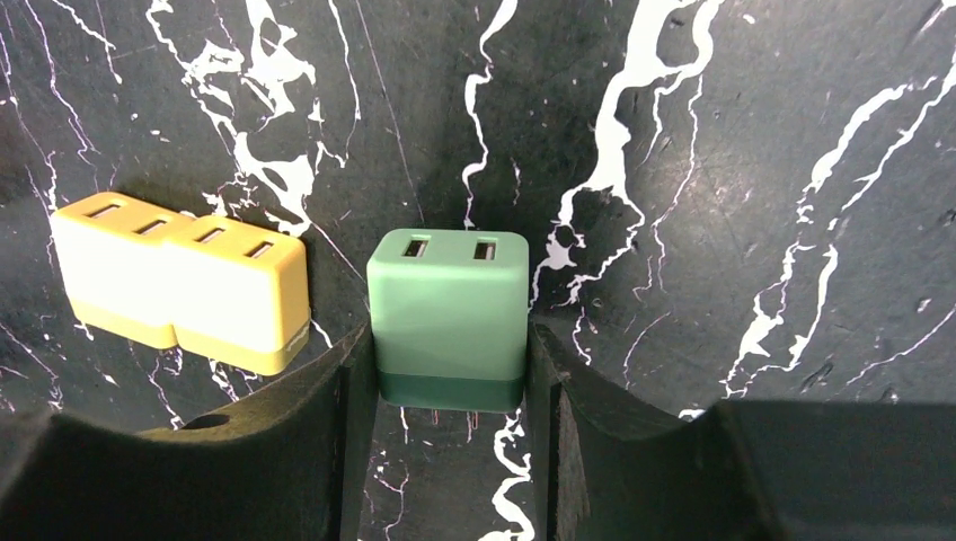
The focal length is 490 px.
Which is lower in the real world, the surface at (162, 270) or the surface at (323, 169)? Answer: surface at (323, 169)
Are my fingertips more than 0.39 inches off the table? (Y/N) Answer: Y
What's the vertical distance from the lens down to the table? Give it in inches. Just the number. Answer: 5.2
